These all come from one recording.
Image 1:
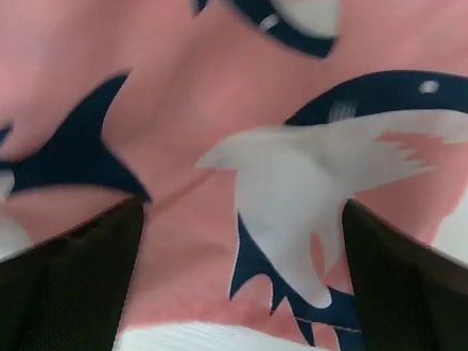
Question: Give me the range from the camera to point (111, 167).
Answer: approximately 15.4 centimeters

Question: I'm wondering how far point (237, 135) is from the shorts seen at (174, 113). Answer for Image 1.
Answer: approximately 2.4 centimeters

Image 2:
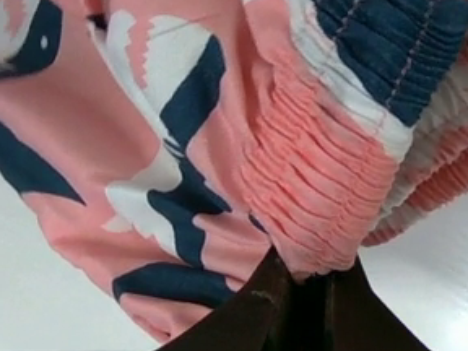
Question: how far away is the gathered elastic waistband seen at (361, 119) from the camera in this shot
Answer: approximately 10.7 centimeters

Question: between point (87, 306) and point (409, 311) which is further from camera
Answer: point (87, 306)

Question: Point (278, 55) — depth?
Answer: approximately 11.6 centimeters

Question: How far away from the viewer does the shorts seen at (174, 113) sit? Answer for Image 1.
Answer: approximately 14.8 centimeters

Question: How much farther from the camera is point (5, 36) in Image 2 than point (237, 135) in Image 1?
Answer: 7.9 centimeters

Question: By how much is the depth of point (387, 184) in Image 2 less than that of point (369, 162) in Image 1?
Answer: 5.7 centimeters

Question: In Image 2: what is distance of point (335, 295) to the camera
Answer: approximately 10.2 centimeters

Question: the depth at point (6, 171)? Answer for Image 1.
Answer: approximately 14.8 centimeters

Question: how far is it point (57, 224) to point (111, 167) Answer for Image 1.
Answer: approximately 3.1 centimeters

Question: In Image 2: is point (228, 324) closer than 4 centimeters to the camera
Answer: no

